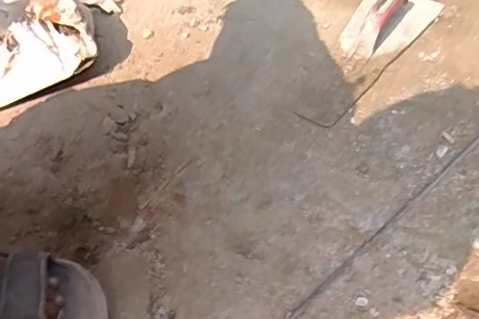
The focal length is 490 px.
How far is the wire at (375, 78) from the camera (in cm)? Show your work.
Edges: (295, 116), (436, 20)
True size ≈ 22.4 cm
Size in pixels = sqrt((436 - 295)^2 + (116 - 20)^2) = 171 px
Distance = focal length * true size / size in pixels = 490 * 22.4 / 171 = 64.2 cm
